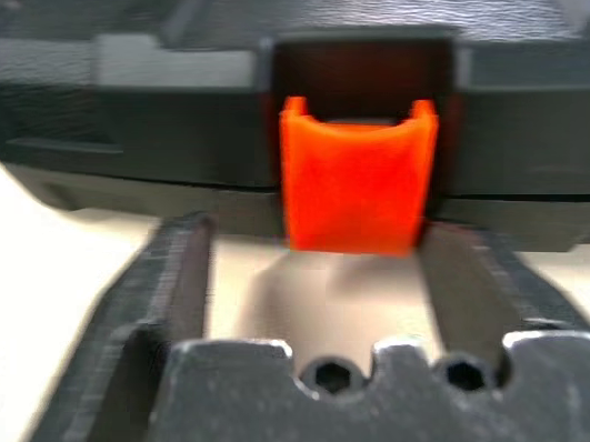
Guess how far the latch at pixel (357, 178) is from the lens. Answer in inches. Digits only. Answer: 3.5
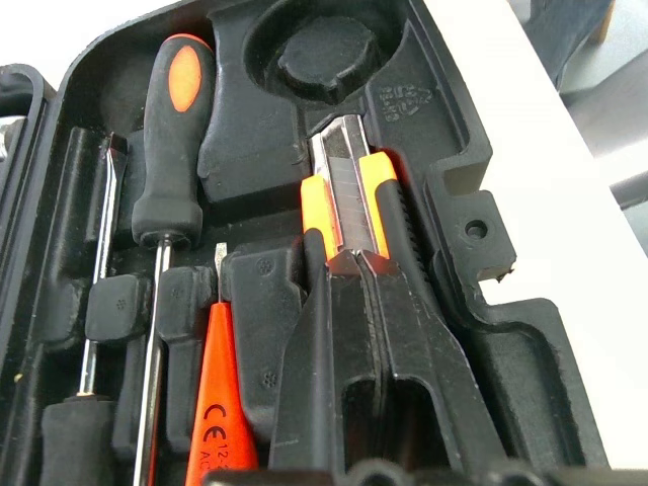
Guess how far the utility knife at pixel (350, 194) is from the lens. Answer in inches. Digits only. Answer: 4.5
